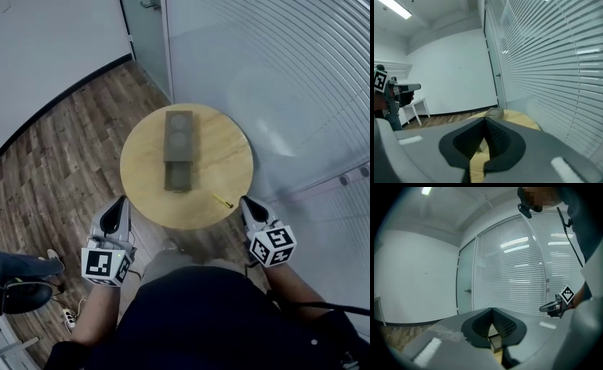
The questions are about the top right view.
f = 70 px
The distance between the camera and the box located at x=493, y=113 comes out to 53 centimetres.
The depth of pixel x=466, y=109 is 214 centimetres.
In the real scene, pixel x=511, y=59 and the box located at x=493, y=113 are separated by 52 centimetres, point to point.
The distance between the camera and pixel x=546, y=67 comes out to 29 centimetres.
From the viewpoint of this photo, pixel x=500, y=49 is 83 centimetres away.
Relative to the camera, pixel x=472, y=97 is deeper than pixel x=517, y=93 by 136 centimetres.
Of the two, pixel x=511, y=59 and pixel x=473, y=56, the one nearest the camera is pixel x=511, y=59.
